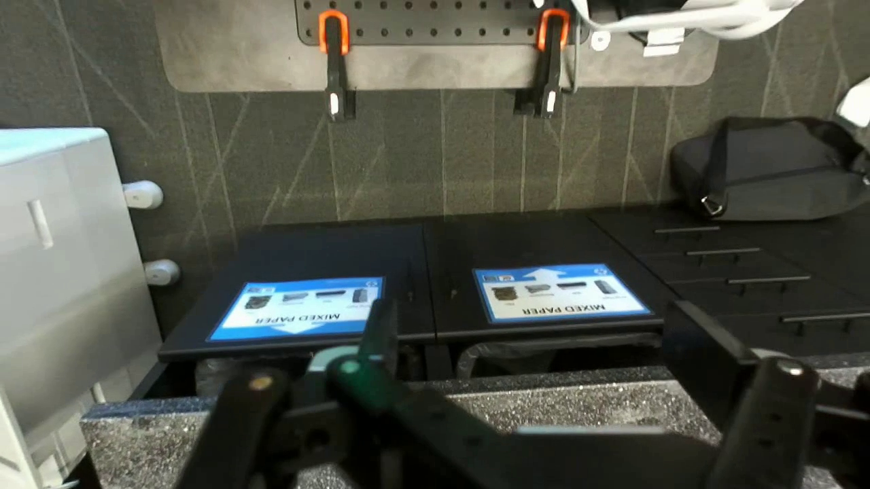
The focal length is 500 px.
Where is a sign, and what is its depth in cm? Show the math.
Position in the image: (554, 293)
Edges: (482, 296), (628, 288)
Span in the image = sqrt((628 - 482)**2 + (296 - 288)**2) = 146 px
Real span ~ 27.4 cm
Depth = focal length * real span / span in the image = 500 * 27.4 / 146 = 93.8 cm
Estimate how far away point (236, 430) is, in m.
0.092
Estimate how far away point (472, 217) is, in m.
1.436
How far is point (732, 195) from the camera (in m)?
1.215
